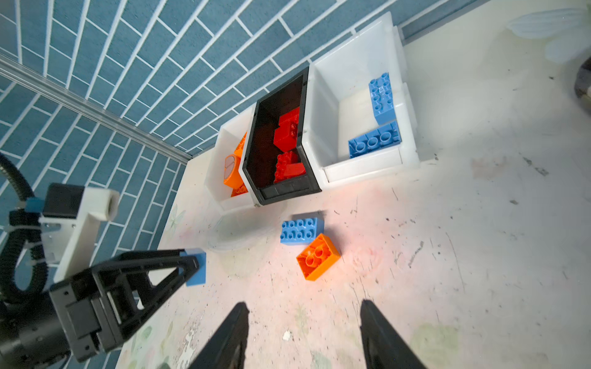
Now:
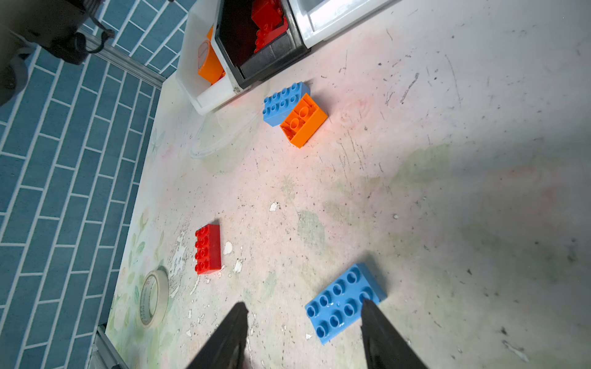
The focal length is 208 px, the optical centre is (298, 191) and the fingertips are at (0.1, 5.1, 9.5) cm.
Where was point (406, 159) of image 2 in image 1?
[417, 330]
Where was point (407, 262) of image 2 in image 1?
out of view
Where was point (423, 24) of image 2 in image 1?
[424, 195]
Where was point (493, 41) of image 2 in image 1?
[488, 236]
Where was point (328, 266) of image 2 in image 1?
out of view
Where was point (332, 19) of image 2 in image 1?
[344, 177]
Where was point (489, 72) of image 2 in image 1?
[488, 266]
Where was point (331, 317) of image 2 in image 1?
out of view
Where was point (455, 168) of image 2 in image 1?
[464, 358]
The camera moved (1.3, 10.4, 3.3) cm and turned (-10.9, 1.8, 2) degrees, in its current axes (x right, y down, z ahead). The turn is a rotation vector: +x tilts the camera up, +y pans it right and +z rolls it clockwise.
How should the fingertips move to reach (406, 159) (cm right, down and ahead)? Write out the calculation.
Same point in image 1: (417, 330)
Lens distortion: small, but non-square pixels can throw off triangulation
Depth by eye ≈ 18.2 cm
Right of the camera ≈ 9.5 cm
Down from the camera ≈ -2.6 cm
Offset = (right, down, depth) - fingertips = (9.5, -2.6, 18.2) - (0.1, 5.1, 9.5) = (9.4, -7.7, 8.7) cm
Between the fingers? no
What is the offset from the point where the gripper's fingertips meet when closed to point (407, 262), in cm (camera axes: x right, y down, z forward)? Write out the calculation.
Same point in image 1: out of view, so can't triangulate
Depth by eye ≈ 16.5 cm
Right of the camera ≈ 8.7 cm
Down from the camera ≈ 5.3 cm
Offset = (right, down, depth) - fingertips = (8.7, 5.3, 16.5) - (0.1, 5.1, 9.5) = (8.6, 0.2, 7.0) cm
Between the fingers? no
